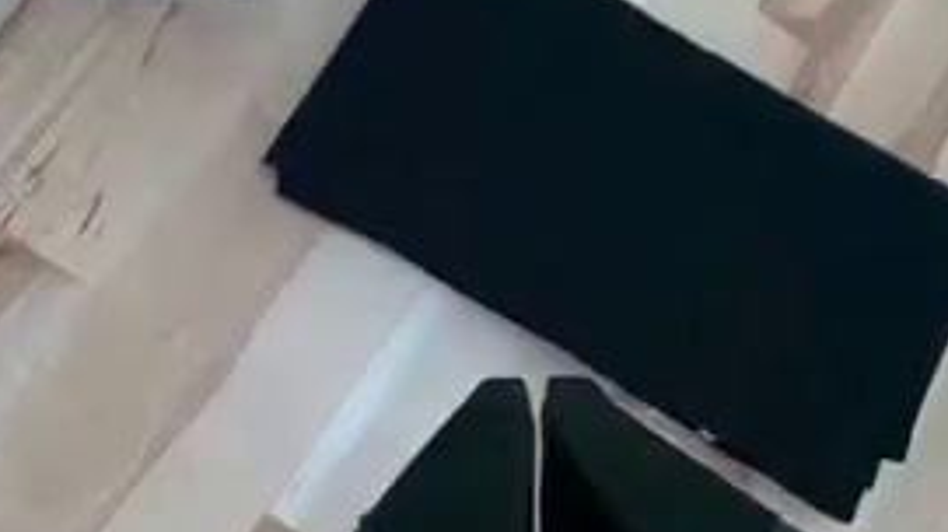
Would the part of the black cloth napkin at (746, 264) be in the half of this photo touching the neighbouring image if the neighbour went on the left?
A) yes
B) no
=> B
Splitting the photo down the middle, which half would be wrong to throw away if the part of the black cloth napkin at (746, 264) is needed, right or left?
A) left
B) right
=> B
